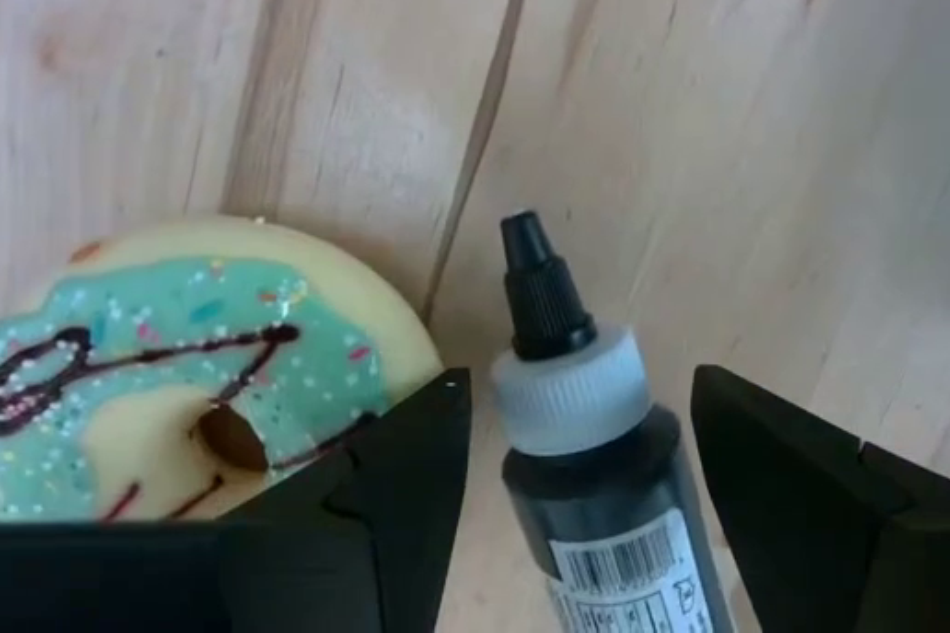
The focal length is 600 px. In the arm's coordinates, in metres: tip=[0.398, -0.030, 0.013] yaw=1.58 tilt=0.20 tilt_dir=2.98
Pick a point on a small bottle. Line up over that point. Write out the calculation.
Small bottle: pixel (597, 473)
Where the gripper would land: (597, 398)
Offset right in the image: about -0.002 m
Offset up in the image: about -0.005 m
Image right, in the arm's axes = (cos(yaw), sin(yaw)) = (cos(1.58), sin(1.58)) = (-0.009, 1.000)
Image up, in the arm's axes = (-sin(yaw), cos(yaw)) = (-1.000, -0.009)
Move = offset right * image right + offset up * image up = -0.002 * (-0.009, 1.000) + (-0.005) * (-1.000, -0.009) = (0.005, -0.002) m
Target = tip + move = (0.398, -0.030) + (0.005, -0.002) = (0.403, -0.032) m
Length of the move = sqrt(0.005^2 + (-0.002)^2) = 0.005 m
Lined up already (within 0.02 m)? 0.005 < 0.02, so yes
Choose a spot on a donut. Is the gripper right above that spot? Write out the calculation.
Donut: pixel (186, 367)
Where the gripper would land: (597, 398)
Offset right in the image: about -0.067 m
Offset up in the image: about 0.010 m
Image right, in the arm's axes = (cos(yaw), sin(yaw)) = (cos(1.58), sin(1.58)) = (-0.009, 1.000)
Image up, in the arm's axes = (-sin(yaw), cos(yaw)) = (-1.000, -0.009)
Move = offset right * image right + offset up * image up = -0.067 * (-0.009, 1.000) + 0.010 * (-1.000, -0.009) = (-0.009, -0.067) m
Target = tip + move = (0.398, -0.030) + (-0.009, -0.067) = (0.389, -0.097) m
Length of the move = sqrt((-0.009)^2 + (-0.067)^2) = 0.068 m
Lined up (within 0.02 m)? 0.068 >= 0.02, so no
